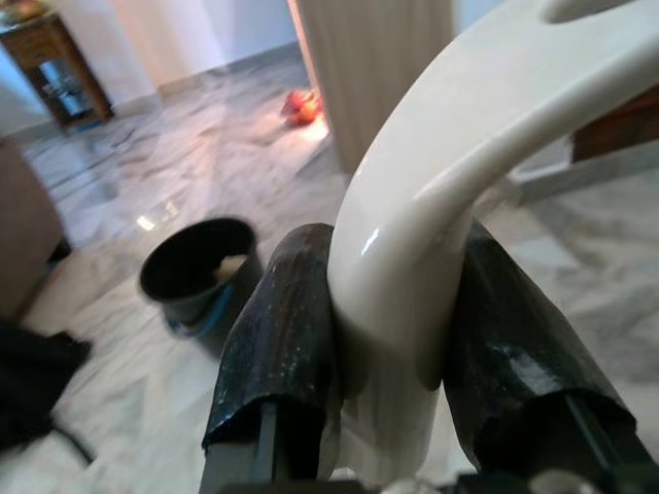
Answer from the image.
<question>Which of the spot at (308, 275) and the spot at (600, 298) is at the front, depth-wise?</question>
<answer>I'd say the spot at (308, 275).</answer>
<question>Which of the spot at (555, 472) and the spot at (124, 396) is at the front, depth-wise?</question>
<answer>I'd say the spot at (555, 472).</answer>
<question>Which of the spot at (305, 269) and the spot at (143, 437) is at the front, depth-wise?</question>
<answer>I'd say the spot at (305, 269).</answer>
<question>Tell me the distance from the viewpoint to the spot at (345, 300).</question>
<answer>About 62 mm from the camera.</answer>
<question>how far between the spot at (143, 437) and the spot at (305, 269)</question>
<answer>The distance is about 1034 mm.</answer>
